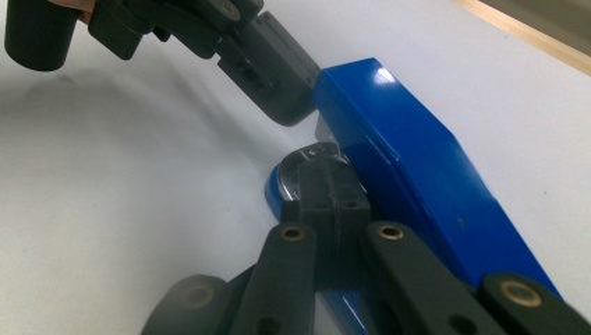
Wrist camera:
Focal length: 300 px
- Pick the nearer of the spot at pixel [43, 169] and the spot at pixel [335, 28].
- the spot at pixel [43, 169]
- In this image, which is closer: the spot at pixel [276, 164] or the spot at pixel [417, 224]?
- the spot at pixel [417, 224]
- Of the two, the spot at pixel [154, 194] and the spot at pixel [512, 97], which is closest to the camera?
- the spot at pixel [154, 194]
- Tell me how far into the scene the spot at pixel [55, 204] sits, measured from the camera. No need to be exact. Write numbers in words.
- one hundred twenty-one millimetres
